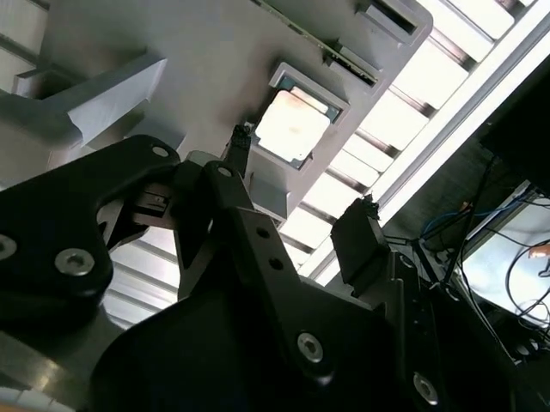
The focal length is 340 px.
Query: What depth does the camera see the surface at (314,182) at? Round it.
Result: The z-distance from the camera to the surface at (314,182) is 28 centimeters.
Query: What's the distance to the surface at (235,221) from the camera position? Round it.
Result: The surface at (235,221) lies at roughly 9 centimeters from the camera.
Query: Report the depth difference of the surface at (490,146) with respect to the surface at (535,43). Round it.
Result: The distance from the camera to the surface at (490,146) minus the distance to the surface at (535,43) comes out to 86 centimeters.
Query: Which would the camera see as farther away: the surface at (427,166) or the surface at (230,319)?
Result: Between the surface at (427,166) and the surface at (230,319), the greater distance from the camera belongs to the surface at (427,166).
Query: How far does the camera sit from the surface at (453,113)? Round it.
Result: The distance from the camera to the surface at (453,113) comes out to 25 centimeters.
